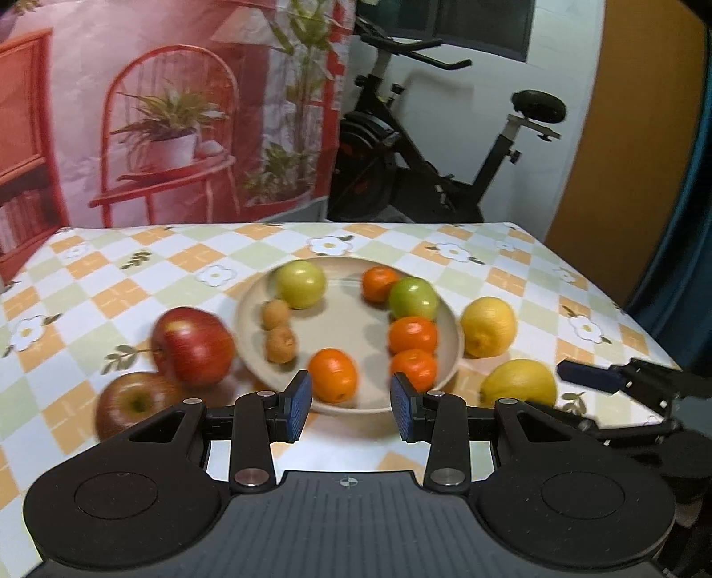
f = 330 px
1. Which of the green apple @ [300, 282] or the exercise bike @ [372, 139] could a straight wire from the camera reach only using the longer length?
the exercise bike
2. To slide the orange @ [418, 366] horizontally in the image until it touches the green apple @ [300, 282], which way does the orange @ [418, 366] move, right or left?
left
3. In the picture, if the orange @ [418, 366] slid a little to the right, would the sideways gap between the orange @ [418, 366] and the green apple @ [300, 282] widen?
yes
